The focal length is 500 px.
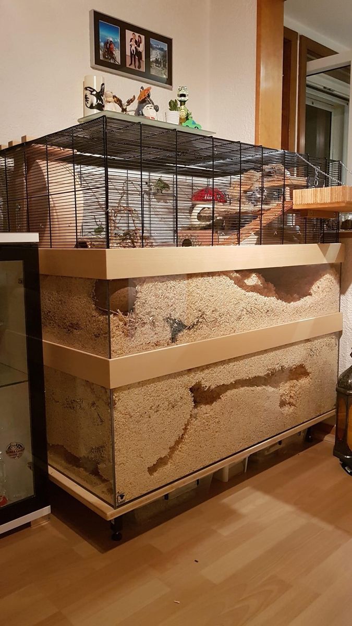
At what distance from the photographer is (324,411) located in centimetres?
227

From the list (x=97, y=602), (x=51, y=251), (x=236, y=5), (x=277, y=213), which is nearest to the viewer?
(x=97, y=602)

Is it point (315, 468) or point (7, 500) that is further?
point (315, 468)

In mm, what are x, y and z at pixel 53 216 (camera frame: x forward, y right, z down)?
(1688, -410, -323)

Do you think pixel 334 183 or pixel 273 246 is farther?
pixel 334 183

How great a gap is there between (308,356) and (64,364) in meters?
1.06

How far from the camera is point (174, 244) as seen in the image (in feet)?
5.56

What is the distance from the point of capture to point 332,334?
7.43ft

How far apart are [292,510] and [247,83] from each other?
6.23ft

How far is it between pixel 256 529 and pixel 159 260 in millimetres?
926

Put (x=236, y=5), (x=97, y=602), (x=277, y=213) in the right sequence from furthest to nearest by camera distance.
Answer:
(x=236, y=5)
(x=277, y=213)
(x=97, y=602)

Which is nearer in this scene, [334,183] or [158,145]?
[158,145]

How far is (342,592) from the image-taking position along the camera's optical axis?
1.34 meters

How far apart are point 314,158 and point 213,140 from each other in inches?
24.3

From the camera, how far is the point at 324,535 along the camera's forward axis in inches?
63.2

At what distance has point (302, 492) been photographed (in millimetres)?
1879

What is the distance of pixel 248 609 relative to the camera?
1283 millimetres

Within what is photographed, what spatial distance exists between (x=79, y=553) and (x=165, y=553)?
262 millimetres

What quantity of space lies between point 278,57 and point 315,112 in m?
0.89

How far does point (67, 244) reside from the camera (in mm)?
1657

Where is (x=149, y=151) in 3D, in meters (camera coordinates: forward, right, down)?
(1.77, -0.09, -0.57)

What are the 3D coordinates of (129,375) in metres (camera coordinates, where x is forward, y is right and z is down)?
(1.45, -0.14, 0.18)

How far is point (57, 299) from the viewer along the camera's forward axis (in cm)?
162
